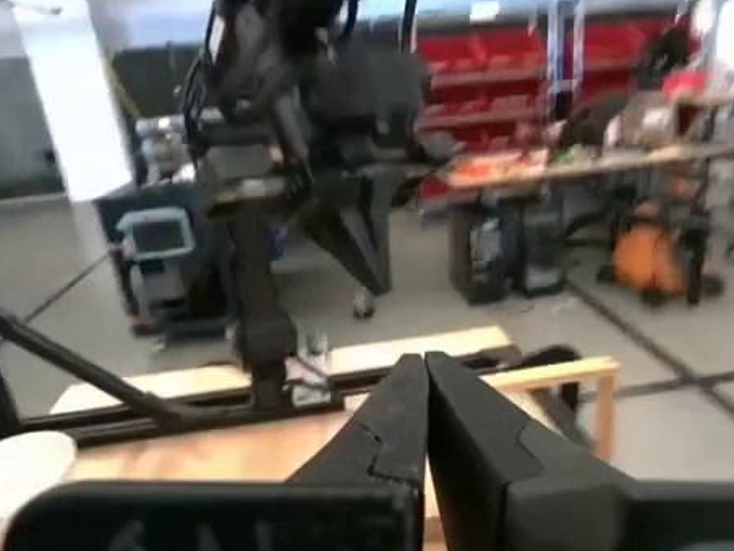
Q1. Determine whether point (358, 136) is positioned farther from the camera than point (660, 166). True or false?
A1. False

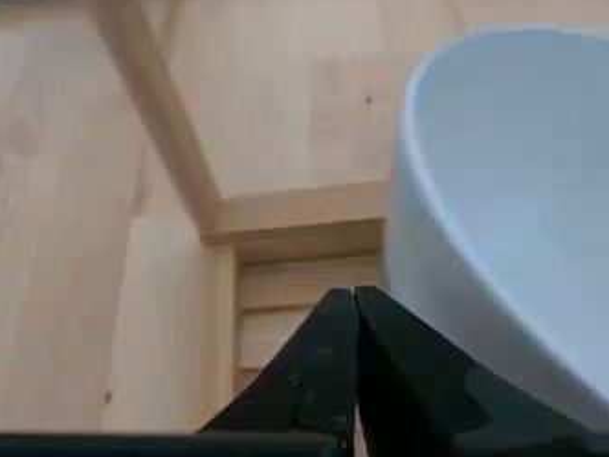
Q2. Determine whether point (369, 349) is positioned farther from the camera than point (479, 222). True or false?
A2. False

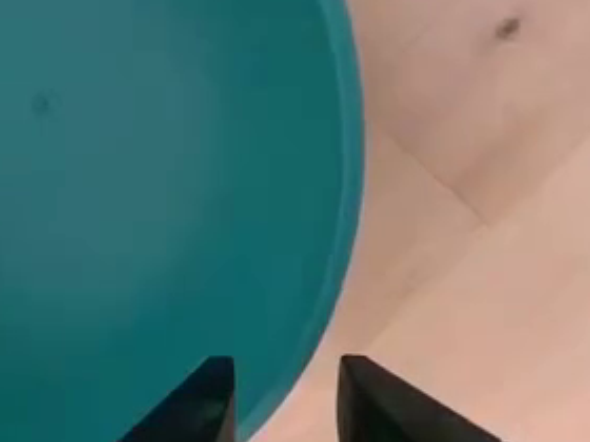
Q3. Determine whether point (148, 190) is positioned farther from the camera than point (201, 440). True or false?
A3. True

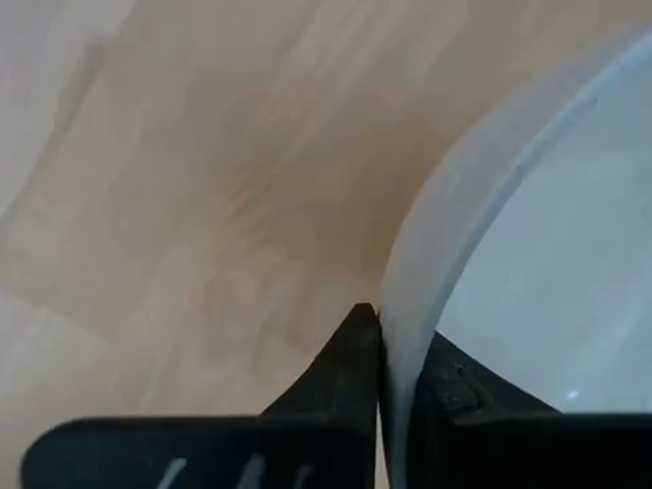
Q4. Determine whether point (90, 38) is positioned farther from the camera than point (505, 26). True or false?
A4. False

